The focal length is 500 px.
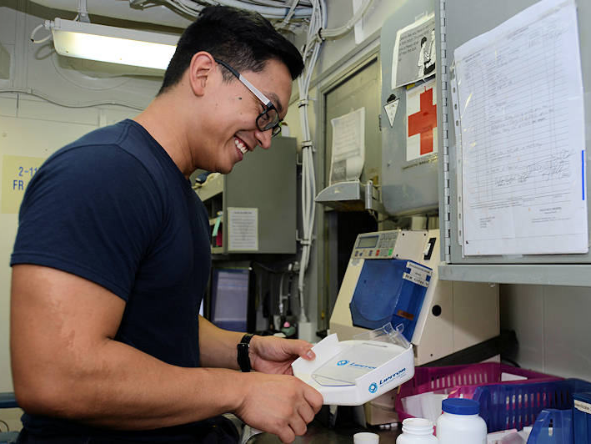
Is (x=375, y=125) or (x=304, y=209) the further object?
(x=304, y=209)

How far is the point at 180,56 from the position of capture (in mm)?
1123

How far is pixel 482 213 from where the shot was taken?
102 cm

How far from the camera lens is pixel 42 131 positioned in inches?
139

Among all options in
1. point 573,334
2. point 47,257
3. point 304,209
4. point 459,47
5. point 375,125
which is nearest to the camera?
point 47,257

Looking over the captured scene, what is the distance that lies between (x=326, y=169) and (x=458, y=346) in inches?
54.0

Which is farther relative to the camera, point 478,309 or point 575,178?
point 478,309

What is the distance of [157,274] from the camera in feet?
2.93

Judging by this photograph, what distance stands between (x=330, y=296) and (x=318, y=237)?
32 centimetres

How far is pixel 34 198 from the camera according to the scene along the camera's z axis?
767 mm

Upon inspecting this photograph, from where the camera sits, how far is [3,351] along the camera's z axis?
130 inches

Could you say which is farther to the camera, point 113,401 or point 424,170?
point 424,170

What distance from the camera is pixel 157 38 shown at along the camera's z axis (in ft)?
8.51

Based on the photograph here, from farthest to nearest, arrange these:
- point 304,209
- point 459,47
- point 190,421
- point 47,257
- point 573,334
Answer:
point 304,209 > point 573,334 > point 459,47 > point 190,421 > point 47,257

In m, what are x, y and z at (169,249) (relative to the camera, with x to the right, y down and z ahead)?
(-0.23, 0.05, 0.90)

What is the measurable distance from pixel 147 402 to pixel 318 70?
2.24 meters

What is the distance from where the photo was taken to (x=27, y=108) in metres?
3.49

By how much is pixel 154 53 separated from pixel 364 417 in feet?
7.33

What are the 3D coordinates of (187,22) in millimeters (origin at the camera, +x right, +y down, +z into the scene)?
(-603, -1115, 2813)

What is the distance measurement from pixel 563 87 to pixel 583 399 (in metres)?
0.60

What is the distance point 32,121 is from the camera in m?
3.51

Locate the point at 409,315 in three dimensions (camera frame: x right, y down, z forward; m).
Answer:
(0.32, 0.26, 1.39)

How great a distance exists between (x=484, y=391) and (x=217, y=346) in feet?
2.21
